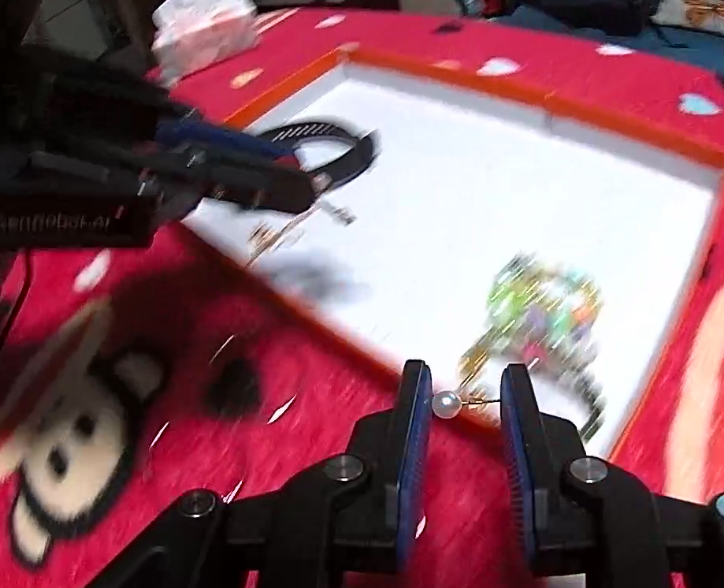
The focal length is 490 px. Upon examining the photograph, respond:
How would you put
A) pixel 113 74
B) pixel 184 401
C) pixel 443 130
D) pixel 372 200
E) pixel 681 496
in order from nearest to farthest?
pixel 681 496 → pixel 113 74 → pixel 184 401 → pixel 372 200 → pixel 443 130

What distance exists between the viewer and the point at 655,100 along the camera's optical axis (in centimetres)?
28.1

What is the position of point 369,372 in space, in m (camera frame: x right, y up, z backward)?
(0.003, -0.033, -0.204)

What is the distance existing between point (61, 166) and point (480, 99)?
0.869ft

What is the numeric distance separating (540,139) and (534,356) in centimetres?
15.9

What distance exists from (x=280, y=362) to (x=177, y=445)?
0.06 m

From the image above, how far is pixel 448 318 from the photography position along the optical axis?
211 mm

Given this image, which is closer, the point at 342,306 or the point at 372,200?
the point at 342,306

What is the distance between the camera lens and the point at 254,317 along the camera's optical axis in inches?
9.46

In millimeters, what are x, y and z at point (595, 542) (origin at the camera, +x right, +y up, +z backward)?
(34, -41, -63)

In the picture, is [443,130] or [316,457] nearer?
[316,457]

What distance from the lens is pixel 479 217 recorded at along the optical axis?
0.24 metres

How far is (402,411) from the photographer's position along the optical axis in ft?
0.33

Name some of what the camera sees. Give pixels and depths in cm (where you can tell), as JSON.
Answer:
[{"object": "pearl earring", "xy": [447, 401], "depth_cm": 13.3}, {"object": "beaded bracelets", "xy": [543, 305]}]

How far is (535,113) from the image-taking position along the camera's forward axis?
27.0 cm

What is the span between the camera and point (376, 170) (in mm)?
288

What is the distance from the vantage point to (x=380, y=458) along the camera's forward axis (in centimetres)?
8.9

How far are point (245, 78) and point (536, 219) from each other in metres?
0.35
